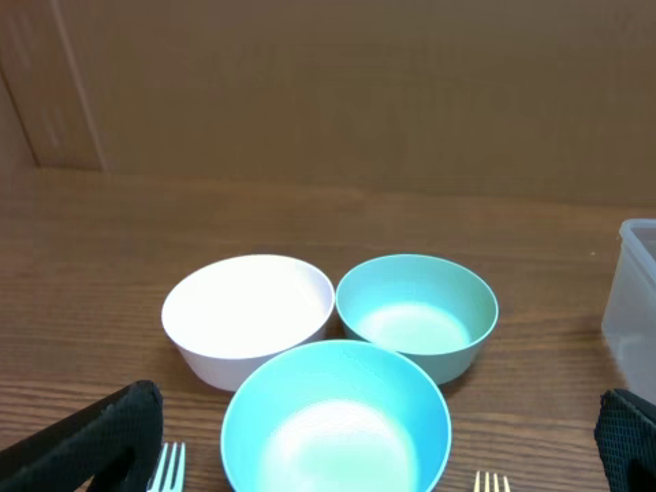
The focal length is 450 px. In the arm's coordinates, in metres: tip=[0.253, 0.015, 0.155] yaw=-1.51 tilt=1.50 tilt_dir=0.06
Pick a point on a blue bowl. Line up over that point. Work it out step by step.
Blue bowl: pixel (335, 425)
Going straight down, the gripper lands: below the picture
Error right in the picture: about -0.021 m
Error up in the picture: about 0.119 m
Picture right, in the arm's axes = (cos(yaw), sin(yaw)) = (cos(-1.51), sin(-1.51)) = (0.061, -0.998)
Picture up, in the arm's axes = (-sin(yaw), cos(yaw)) = (0.998, 0.061)
Move = error right * picture right + error up * picture up = -0.021 * (0.061, -0.998) + 0.119 * (0.998, 0.061) = (0.117, 0.028) m
Target = tip + move = (0.253, 0.015) + (0.117, 0.028) = (0.370, 0.043) m
Length of the move = sqrt(0.117^2 + 0.028^2) = 0.120 m
Lined up before moving (within 0.02 m)? 0.120 >= 0.02, so no
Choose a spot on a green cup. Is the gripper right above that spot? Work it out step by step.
Green cup: pixel (417, 305)
Going straight down, the gripper lands: below the picture
Error right in the picture: about 0.038 m
Error up in the picture: about 0.244 m
Picture right, in the arm's axes = (cos(yaw), sin(yaw)) = (cos(-1.51), sin(-1.51)) = (0.061, -0.998)
Picture up, in the arm's axes = (-sin(yaw), cos(yaw)) = (0.998, 0.061)
Move = error right * picture right + error up * picture up = 0.038 * (0.061, -0.998) + 0.244 * (0.998, 0.061) = (0.246, -0.023) m
Target = tip + move = (0.253, 0.015) + (0.246, -0.023) = (0.499, -0.008) m
Length of the move = sqrt(0.246^2 + (-0.023)^2) = 0.247 m
Lined up (within 0.02 m)? 0.247 >= 0.02, so no
